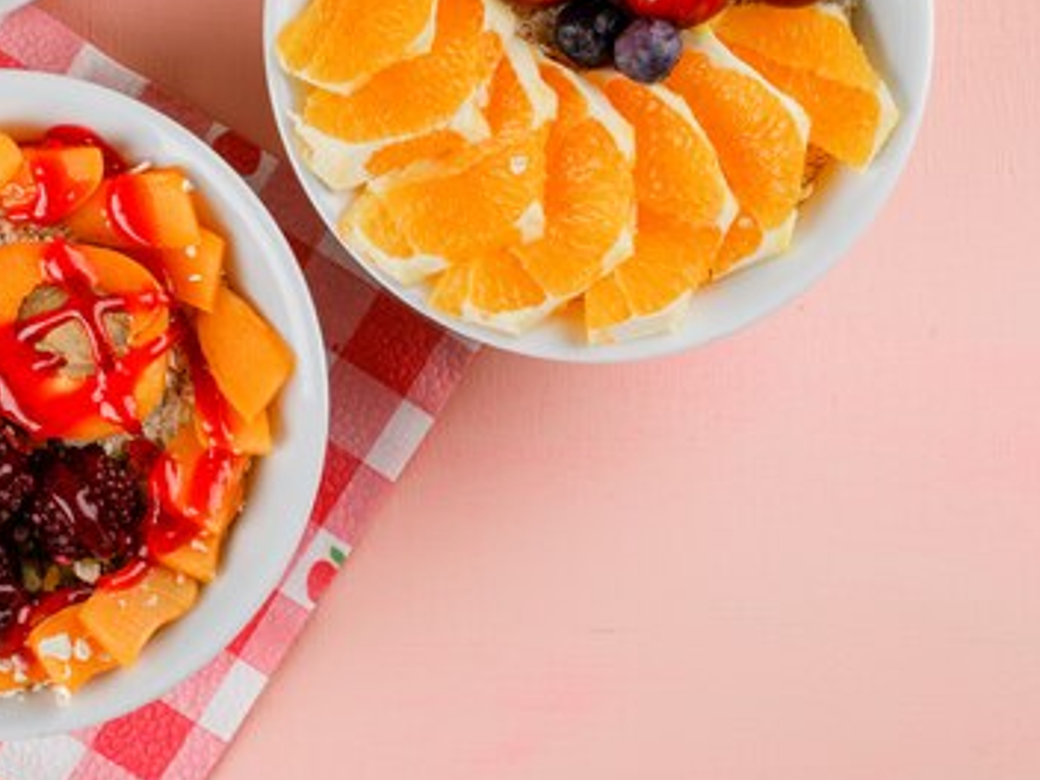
Q1. Estimate the distance from the camera to the orange slice seen at x=663, y=217.
A1. 0.592 metres.

Q2. Are the camera and point x=161, y=621 less than 1 metre apart? Write 1 for yes and 0 for no.
A2. 1

Q3. Let me know the depth of point x=967, y=373.
A3. 0.666 metres.

Q4. Length of the straight line joining point x=1014, y=639 and the orange slice seen at x=663, y=217?
A4. 0.160 metres.

Q5. What's the depth of point x=654, y=524 in this frame?
A5. 0.665 metres.

